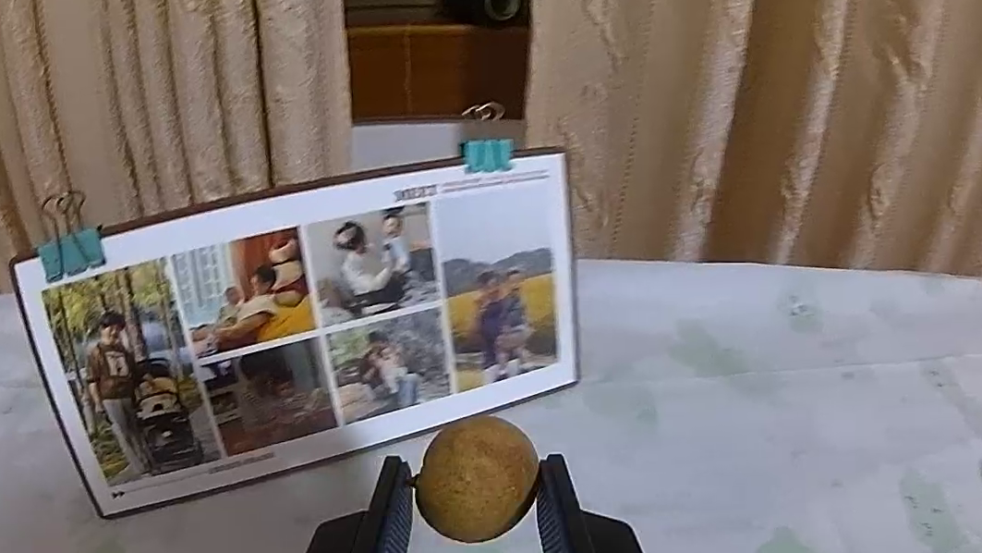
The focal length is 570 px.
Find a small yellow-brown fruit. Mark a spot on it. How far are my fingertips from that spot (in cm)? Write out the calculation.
Where the fingertips would meet: pixel (472, 476), depth ≈ 13.1 cm
Small yellow-brown fruit: pixel (477, 483), depth ≈ 11.2 cm
Ahead = object depth − fingertip depth = 11.2 − 13.1 = -1.9 cm
Right of the fingertips ≈ 0.1 cm
Down from the fingertips ≈ -0.4 cm
Straight-line distance = √(ahead² + right² + down²) = √((-1.9)² + 0.1² + (-0.4)²) = 1.9 cm
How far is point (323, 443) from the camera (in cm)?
28.9
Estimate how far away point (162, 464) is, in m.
0.25
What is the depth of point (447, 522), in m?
0.11
